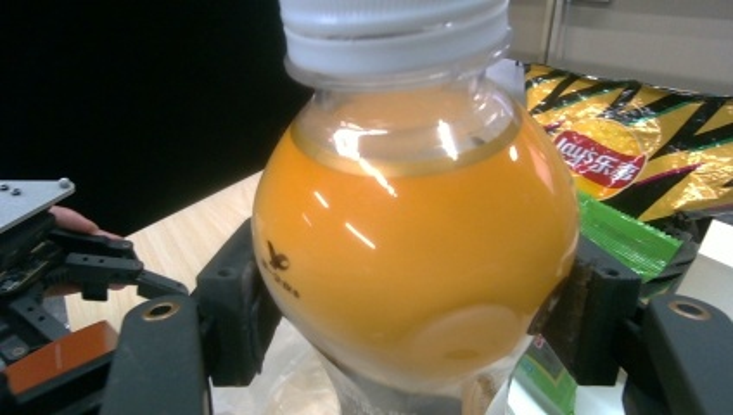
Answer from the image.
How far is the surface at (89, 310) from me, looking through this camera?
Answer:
About 42.6 cm.
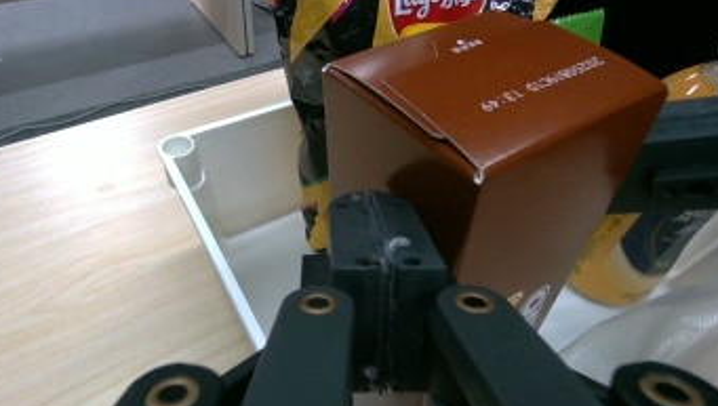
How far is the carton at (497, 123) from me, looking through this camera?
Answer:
About 9.1 cm.
